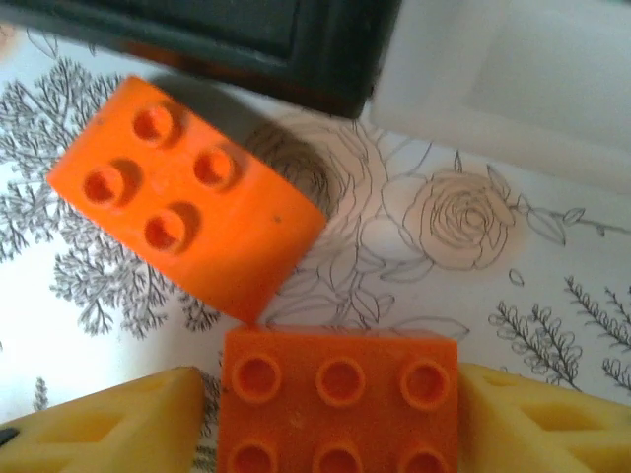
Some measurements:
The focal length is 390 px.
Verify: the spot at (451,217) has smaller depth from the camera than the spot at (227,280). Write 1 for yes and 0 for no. 0
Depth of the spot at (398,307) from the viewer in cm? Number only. 9.7
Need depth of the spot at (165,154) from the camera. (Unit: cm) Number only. 8.2
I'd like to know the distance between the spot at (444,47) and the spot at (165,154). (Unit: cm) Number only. 5.8
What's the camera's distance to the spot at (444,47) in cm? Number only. 6.1
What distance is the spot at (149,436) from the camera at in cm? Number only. 6.6
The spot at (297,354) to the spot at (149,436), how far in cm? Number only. 2.9
